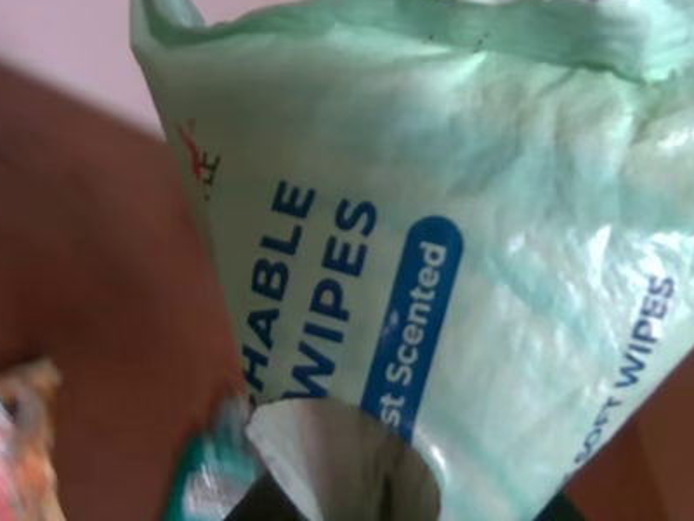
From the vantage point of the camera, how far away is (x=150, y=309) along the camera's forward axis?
1.749 ft

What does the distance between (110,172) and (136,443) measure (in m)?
0.27

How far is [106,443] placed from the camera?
1.498 feet

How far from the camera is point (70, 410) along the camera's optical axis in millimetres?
454

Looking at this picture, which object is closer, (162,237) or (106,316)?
(106,316)

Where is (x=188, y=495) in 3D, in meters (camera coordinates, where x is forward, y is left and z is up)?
(0.469, 0.128, -0.192)

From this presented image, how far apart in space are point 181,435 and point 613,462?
0.69m

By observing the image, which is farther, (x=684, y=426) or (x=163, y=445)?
(x=684, y=426)

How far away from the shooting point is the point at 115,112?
0.62m

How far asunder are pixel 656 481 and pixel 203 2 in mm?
968

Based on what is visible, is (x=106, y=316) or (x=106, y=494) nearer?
(x=106, y=494)

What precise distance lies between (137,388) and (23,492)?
0.389 feet

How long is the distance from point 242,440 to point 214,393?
0.166 ft

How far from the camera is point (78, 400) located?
18.15 inches

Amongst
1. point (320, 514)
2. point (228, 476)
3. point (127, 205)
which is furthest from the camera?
point (127, 205)

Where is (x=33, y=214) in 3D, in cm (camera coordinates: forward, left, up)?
(51.4, 27.2, 4.0)

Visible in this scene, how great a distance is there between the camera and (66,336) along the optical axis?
479mm

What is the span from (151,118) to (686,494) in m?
0.96

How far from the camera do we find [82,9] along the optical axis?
0.54 metres

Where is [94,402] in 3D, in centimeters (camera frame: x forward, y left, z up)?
(46.7, 20.1, -11.3)

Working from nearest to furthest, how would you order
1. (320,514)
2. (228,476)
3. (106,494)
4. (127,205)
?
(320,514) < (106,494) < (228,476) < (127,205)

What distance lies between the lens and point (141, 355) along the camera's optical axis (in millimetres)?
507

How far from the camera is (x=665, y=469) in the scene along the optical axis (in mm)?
897
